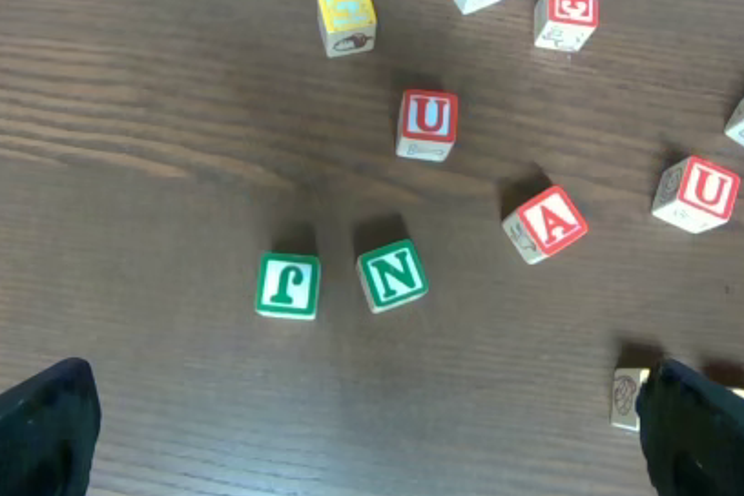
Question: Suppose the robot spins its wrist half a turn around the camera's viewing axis. Would the green-lettered cube at 289,276 then appear left or right of the red-faced cube at 544,227?
Options: left | right
Answer: right

Question: Does a tool sliding straight from the red-faced cube at 544,227 to the green-lettered cube at 289,276 move toward the image's left edge?
Options: yes | no
Answer: yes

